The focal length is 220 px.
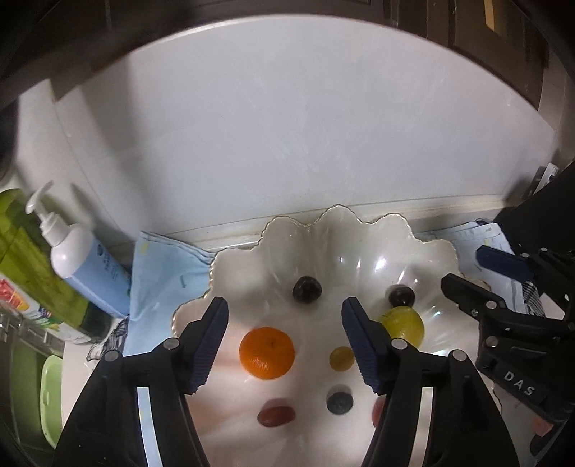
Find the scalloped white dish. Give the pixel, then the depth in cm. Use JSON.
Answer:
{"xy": [424, 248], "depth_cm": 19.0}

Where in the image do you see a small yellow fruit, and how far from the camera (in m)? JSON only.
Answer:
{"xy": [340, 358], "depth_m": 0.163}

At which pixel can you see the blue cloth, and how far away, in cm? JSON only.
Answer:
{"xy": [155, 272], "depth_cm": 20.9}

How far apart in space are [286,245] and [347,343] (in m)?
0.111

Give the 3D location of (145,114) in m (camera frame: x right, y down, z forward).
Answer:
(-0.104, -0.097, 0.119)

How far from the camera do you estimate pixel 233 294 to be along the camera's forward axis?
18.9 centimetres

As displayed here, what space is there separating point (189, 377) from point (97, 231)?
235 mm

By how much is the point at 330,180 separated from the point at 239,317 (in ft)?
0.500

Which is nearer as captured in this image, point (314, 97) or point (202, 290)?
point (314, 97)

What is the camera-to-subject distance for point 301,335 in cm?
19.6

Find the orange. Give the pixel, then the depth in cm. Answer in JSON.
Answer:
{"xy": [266, 352], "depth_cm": 15.4}

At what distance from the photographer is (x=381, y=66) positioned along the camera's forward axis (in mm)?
115

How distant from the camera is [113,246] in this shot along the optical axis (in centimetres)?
21.3

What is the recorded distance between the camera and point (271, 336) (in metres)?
0.165

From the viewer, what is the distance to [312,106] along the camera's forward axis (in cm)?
14.2

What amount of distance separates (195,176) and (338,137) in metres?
0.126

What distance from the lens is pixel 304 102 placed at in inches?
5.46

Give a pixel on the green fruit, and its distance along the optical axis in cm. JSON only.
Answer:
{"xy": [404, 323], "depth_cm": 15.0}

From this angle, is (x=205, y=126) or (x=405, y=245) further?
(x=405, y=245)

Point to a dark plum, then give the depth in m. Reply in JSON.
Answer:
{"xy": [306, 290], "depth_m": 0.203}

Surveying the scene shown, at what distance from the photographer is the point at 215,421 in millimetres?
123

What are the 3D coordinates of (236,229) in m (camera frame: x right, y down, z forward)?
(-0.051, -0.016, 0.228)

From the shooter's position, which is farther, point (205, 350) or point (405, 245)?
point (405, 245)
